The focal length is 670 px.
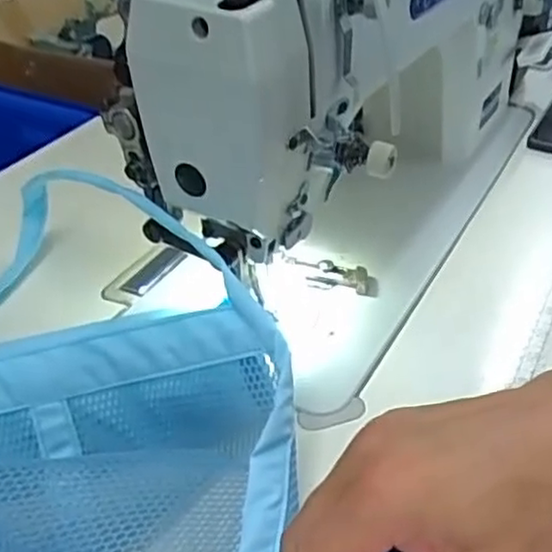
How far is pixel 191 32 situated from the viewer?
32.4 centimetres

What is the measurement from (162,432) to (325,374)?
0.362 feet

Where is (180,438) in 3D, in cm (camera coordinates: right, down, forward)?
(-5.0, 8.9, 37.0)

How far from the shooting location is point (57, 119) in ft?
3.690

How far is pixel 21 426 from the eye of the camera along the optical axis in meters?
0.369

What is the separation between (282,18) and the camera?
321mm

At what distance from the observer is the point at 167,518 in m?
0.343

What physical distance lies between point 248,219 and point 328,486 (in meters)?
0.195

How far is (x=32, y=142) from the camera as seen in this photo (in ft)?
3.772

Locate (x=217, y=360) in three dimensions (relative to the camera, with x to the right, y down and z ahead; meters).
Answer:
(-0.030, 0.045, 0.359)

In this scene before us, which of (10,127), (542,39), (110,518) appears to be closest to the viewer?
(110,518)

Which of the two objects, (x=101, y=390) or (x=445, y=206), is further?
(x=445, y=206)

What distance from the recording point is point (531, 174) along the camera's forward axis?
2.113 ft

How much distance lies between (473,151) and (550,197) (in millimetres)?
101

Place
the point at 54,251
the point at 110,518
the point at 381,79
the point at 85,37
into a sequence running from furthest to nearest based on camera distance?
1. the point at 85,37
2. the point at 54,251
3. the point at 381,79
4. the point at 110,518

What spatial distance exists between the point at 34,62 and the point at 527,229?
0.876 metres

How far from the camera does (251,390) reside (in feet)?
1.181

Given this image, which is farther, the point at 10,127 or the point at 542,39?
the point at 10,127

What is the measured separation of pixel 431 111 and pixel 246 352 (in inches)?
11.91

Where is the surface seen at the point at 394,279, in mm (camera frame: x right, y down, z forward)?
(89, 2, 492)

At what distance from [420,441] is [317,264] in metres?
0.288

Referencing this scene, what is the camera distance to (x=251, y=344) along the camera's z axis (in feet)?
1.156

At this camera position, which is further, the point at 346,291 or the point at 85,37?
the point at 85,37
